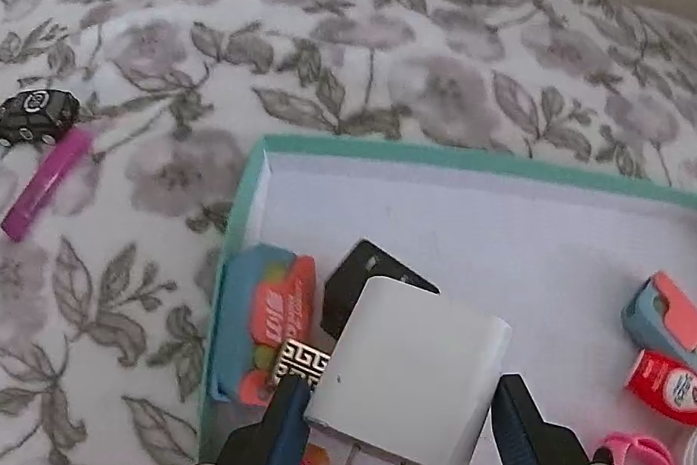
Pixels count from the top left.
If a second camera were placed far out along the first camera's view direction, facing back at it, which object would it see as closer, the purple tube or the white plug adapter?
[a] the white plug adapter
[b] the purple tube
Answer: [b]
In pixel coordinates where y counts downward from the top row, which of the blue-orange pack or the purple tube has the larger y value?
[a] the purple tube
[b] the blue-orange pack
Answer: [b]
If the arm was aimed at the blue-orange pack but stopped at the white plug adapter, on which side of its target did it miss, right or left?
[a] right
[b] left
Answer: [a]
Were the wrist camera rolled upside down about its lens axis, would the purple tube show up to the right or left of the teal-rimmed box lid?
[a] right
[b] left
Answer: [a]
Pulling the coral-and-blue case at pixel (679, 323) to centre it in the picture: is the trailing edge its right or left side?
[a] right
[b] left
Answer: [a]
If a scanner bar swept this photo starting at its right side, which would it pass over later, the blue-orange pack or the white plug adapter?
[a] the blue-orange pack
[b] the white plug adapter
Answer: [a]
